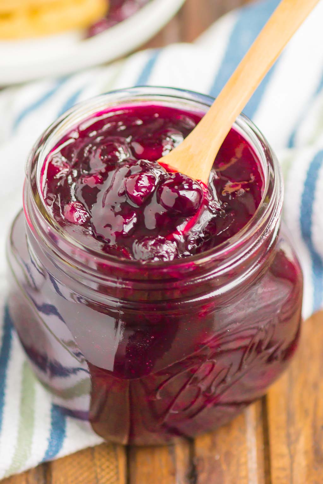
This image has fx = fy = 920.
**Question:** Which one is closer up, the glass mason jar located at (155, 308) or the jar rim located at (159, 95)?
**Answer:** The glass mason jar is nearer.

**Question:** Give the depth of point (134, 369) relative to the camera.
**Answer:** 0.265 m.

**Question:** Please estimate how far the jar rim located at (159, 95) lies from point (88, 416).
**Answer:** About 0.106 m.

